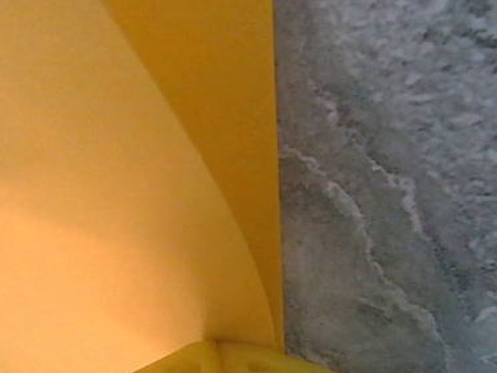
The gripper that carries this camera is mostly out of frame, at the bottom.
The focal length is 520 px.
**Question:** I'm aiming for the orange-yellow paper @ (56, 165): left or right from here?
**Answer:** My answer: left.

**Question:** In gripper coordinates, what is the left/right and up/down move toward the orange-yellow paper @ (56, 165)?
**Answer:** It's 0.028 m to the left and 0.037 m up in the gripper's frame.

